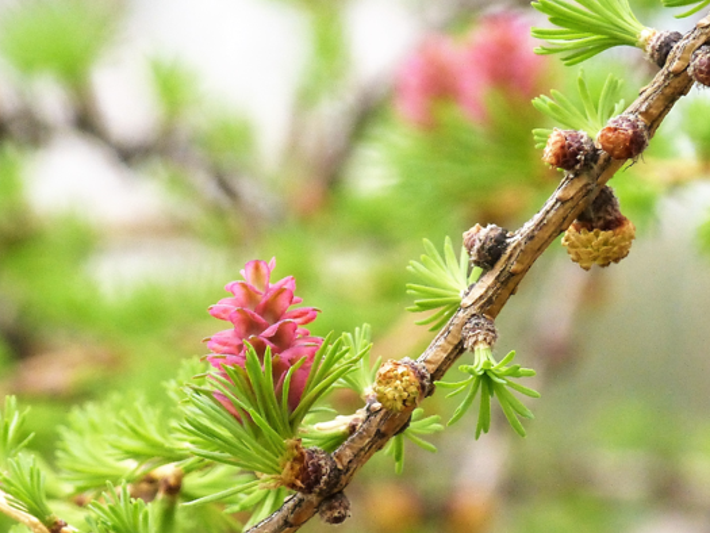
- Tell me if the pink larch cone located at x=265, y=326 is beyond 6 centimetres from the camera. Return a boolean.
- True
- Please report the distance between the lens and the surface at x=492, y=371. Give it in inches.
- Approx. 4.5 inches.
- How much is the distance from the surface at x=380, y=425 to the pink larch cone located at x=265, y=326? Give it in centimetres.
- Approx. 1.4 centimetres.
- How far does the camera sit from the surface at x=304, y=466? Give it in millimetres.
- Approx. 118 millimetres.
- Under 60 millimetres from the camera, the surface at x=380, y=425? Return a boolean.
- False
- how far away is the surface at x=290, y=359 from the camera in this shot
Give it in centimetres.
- Approx. 12.1 centimetres.
